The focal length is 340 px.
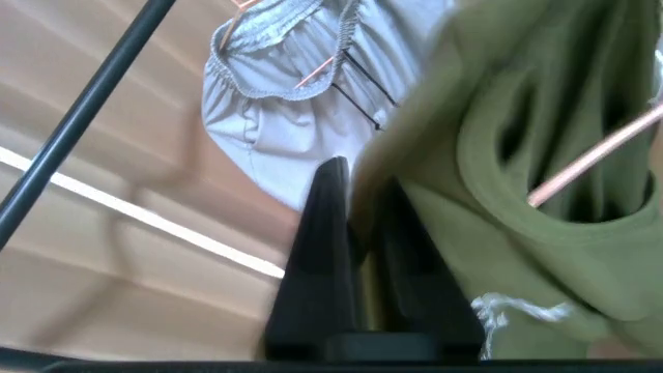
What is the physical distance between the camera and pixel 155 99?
0.56 m

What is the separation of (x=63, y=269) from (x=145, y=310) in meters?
0.15

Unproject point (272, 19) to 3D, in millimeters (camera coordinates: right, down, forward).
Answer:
(-76, -238, 474)

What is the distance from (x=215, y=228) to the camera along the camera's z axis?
2.075ft

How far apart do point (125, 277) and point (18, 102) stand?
31.7cm

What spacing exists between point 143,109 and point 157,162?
0.10 metres

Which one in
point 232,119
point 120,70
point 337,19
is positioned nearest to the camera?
point 120,70

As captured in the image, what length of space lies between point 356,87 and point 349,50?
0.195 feet

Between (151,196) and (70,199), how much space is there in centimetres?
10.7

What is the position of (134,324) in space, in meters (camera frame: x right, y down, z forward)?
(-0.339, 0.241, 0.591)

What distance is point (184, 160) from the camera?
64.1 cm

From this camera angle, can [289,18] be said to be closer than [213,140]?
Yes

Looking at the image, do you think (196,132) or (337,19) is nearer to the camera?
(337,19)

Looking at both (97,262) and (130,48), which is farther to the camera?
(97,262)

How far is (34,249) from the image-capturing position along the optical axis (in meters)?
0.51

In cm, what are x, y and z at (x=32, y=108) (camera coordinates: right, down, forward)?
(-41.9, -11.4, 47.8)

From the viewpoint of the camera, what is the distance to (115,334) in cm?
56.5

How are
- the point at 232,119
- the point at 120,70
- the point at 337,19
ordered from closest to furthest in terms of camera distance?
the point at 120,70, the point at 337,19, the point at 232,119

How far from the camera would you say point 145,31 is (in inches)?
14.96

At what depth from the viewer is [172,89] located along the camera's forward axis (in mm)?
577

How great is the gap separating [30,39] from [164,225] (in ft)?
1.04

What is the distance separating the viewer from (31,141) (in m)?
0.45

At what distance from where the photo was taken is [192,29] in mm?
595
